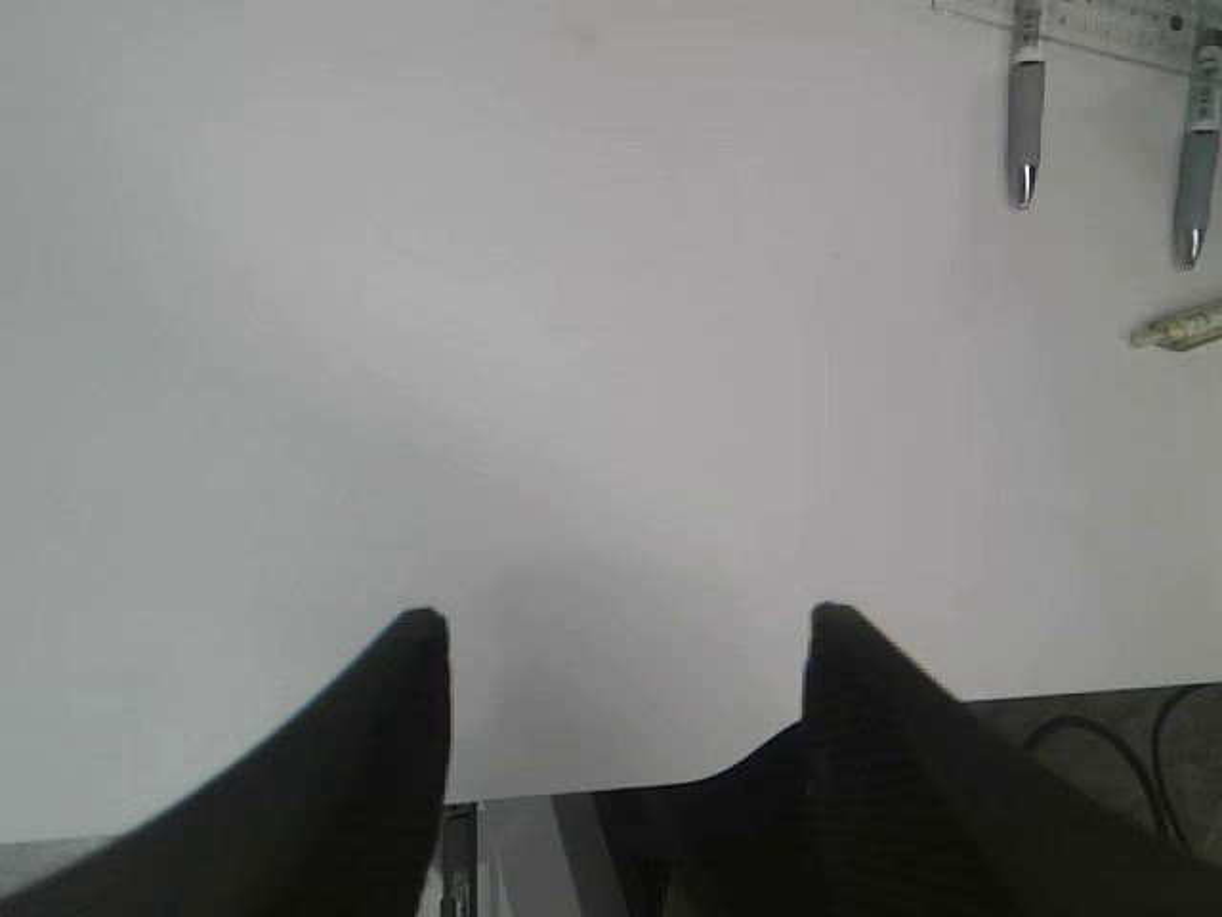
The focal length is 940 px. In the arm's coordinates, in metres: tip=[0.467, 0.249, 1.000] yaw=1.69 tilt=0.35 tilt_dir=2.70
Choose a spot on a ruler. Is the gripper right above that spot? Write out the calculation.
Ruler: pixel (1152, 33)
Spot straight below the gripper: (502, 463)
Gap right in the picture ~ 0.261 m
Gap up in the picture ~ 0.170 m
Picture right, in the arm's axes = (cos(yaw), sin(yaw)) = (cos(1.69), sin(1.69)) = (-0.119, 0.993)
Picture up, in the arm's axes = (-sin(yaw), cos(yaw)) = (-0.993, -0.119)
Move = gap right * picture right + gap up * picture up = 0.261 * (-0.119, 0.993) + 0.170 * (-0.993, -0.119) = (-0.200, 0.239) m
New position = tip + move = (0.467, 0.249) + (-0.200, 0.239) = (0.267, 0.488) m
Length of the move = sqrt((-0.200)**2 + 0.239**2) = 0.312 m
Lined up (within 0.02 m)? 0.312 >= 0.02, so no
